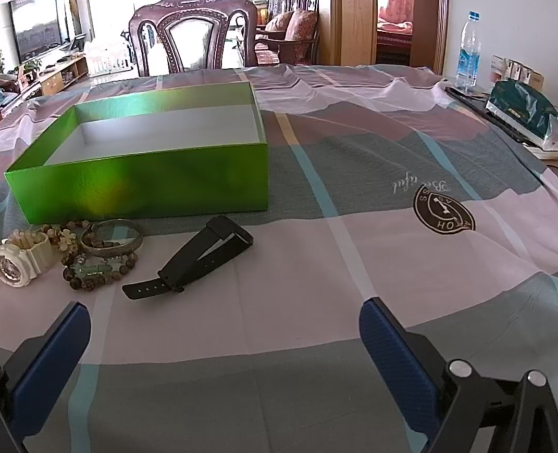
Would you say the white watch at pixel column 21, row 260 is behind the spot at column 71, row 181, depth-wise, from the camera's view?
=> nope
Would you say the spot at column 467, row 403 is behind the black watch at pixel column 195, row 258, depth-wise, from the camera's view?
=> nope
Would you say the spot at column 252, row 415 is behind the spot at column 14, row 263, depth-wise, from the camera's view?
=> nope
